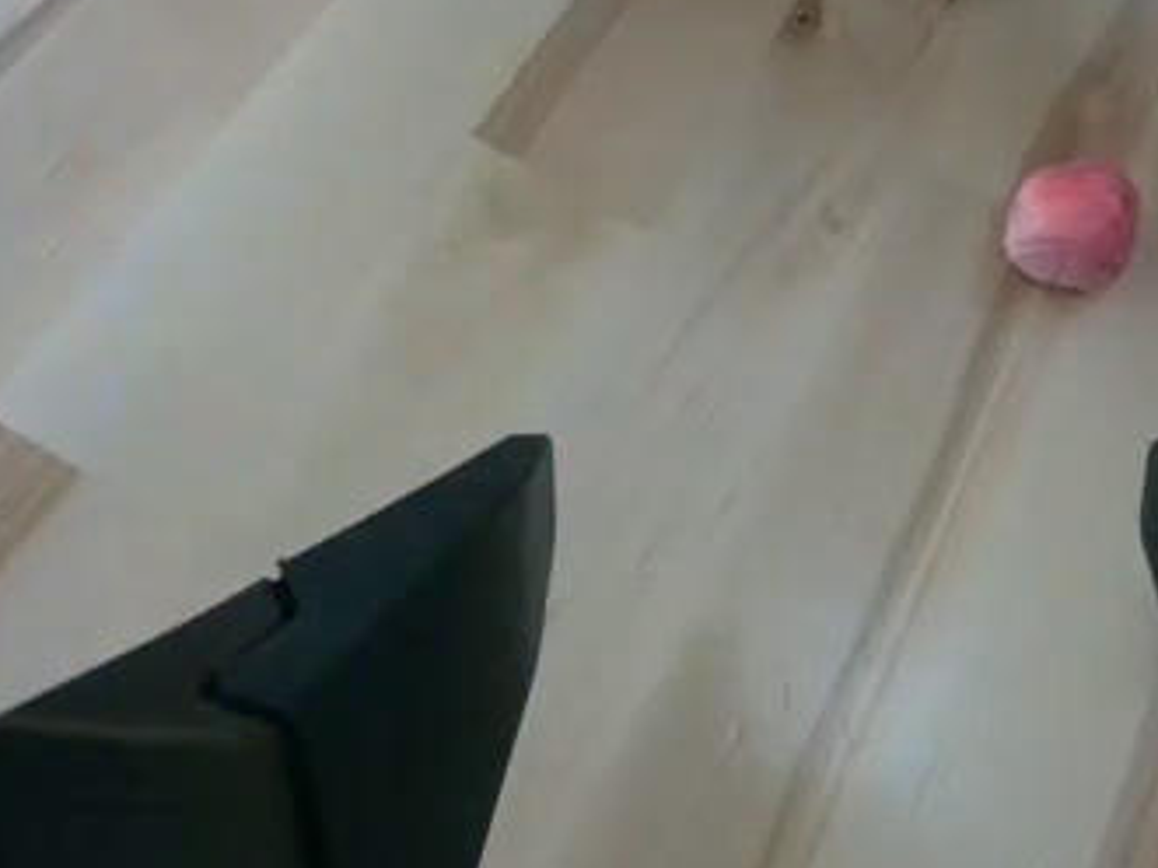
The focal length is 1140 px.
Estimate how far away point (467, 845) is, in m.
0.084
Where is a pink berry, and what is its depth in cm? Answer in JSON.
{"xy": [1072, 218], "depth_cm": 23.5}
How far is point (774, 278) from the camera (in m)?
0.242
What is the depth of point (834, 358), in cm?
23.8
